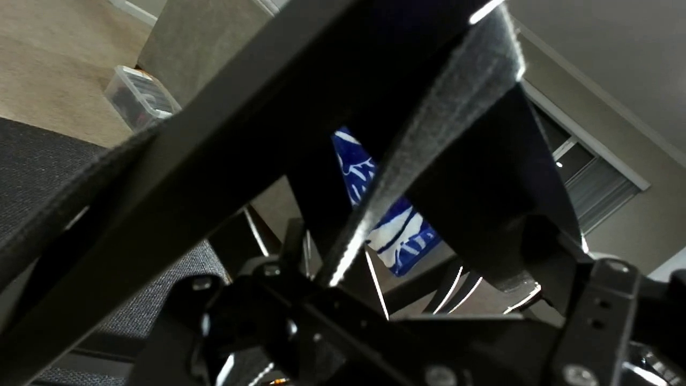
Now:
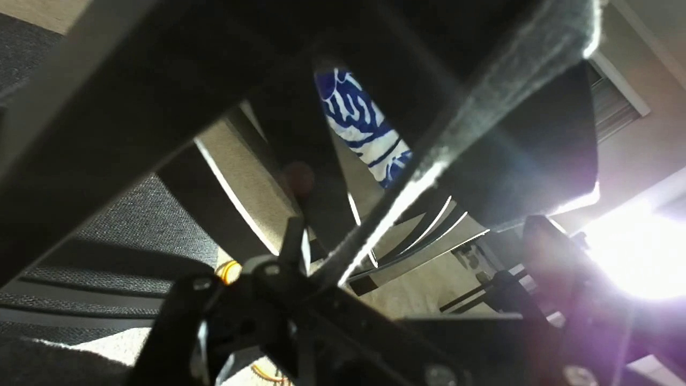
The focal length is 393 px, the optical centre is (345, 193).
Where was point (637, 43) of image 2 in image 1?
[621, 124]
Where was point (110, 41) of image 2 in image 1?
[203, 132]
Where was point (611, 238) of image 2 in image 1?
hidden
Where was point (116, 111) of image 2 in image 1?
[199, 180]
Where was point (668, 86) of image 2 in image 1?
[661, 161]
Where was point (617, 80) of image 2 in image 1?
[609, 158]
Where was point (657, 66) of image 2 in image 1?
[646, 143]
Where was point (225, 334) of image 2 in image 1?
on the gripper
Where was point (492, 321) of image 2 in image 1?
on the gripper
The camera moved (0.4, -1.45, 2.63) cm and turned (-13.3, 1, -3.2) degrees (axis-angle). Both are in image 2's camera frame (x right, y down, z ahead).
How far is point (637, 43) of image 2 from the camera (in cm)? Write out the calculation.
Match in image 1: (621, 124)
Lens distortion: small
Without the rotation = (621, 124) rotated by (13.3, -1, 3.2) degrees = (635, 43)
Disparity in x = 635 - 637 = -2 px, too small to triangulate
Depth: about 351.0 cm
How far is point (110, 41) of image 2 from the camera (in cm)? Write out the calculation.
Match in image 1: (203, 132)
Lens distortion: small
Without the rotation = (203, 132) rotated by (13.3, -1, 3.2) degrees = (192, 24)
Disparity in x = 192 - 110 = 82 px
Pixels from centre = 192 - 345 = -153 px
Depth = (focal length * move right - pixels from centre * move ahead) / disparity = (393 * 0.4 - (-153) * 2.63) / 82 = (157.2 - (-402.39)) / 82 = 559.59 / 82 = 6.8 cm
